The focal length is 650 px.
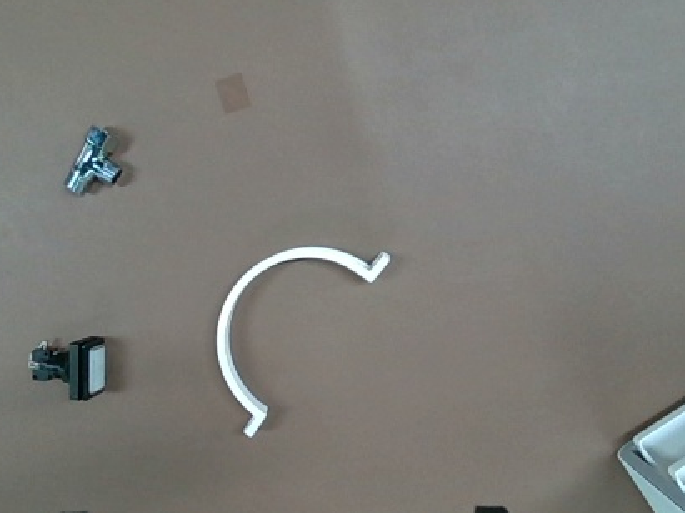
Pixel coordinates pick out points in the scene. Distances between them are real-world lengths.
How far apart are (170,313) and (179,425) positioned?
0.336ft

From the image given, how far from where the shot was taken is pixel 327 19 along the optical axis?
0.56m

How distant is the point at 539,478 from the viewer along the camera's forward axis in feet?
1.93

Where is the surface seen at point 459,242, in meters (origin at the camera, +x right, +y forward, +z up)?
(0.102, 0.572, 0.012)

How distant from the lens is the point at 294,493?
58.3cm

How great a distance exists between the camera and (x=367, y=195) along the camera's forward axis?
56.7 cm

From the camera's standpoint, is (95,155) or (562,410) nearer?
(95,155)

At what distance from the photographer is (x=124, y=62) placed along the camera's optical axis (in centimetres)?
55.4

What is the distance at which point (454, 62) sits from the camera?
0.56m

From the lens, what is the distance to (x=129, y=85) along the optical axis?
0.56 meters

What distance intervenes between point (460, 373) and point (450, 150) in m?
0.20

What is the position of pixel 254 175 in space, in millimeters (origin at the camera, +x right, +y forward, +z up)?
(-77, 563, 70)

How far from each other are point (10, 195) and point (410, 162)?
0.35m

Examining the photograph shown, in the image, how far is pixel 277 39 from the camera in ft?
1.82

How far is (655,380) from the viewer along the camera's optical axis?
584mm

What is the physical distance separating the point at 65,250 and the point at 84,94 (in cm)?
13.7

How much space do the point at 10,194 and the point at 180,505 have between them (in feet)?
1.04

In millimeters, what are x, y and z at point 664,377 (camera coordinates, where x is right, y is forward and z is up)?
(290, 584, -109)

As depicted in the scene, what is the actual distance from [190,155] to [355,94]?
0.15 metres
